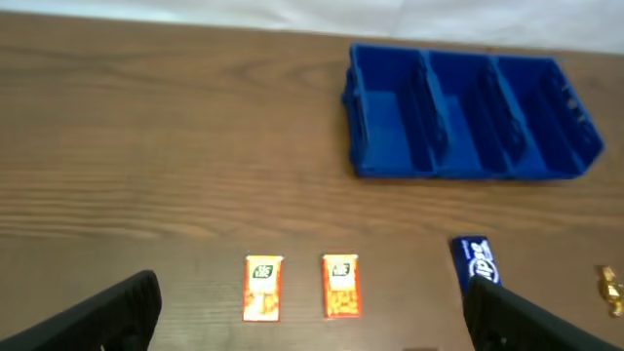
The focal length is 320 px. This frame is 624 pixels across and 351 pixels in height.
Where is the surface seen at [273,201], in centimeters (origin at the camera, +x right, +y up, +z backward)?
(-3.8, -3.0, -37.9)

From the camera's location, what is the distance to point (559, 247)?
0.390 metres

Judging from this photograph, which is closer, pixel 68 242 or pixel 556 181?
pixel 68 242

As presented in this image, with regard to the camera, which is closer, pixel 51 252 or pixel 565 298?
pixel 51 252

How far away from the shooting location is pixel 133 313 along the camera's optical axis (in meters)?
0.088

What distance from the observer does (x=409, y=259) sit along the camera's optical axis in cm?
36.2

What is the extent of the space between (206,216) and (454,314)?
29.3 centimetres

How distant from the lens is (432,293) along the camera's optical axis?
34.5 cm

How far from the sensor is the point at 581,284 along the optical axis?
0.371 metres

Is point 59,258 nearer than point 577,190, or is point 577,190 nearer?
point 59,258

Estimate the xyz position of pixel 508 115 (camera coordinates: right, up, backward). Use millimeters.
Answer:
(251, 75, -388)

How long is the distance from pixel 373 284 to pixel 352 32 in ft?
1.340

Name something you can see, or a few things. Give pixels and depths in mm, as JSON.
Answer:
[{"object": "tray", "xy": [469, 160], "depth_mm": 435}]

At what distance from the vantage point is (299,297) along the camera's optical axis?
12.95 inches

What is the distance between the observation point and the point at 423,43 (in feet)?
1.808

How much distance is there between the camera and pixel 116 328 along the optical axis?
0.082m

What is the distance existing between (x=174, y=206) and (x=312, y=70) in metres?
0.288

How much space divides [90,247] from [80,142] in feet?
0.461
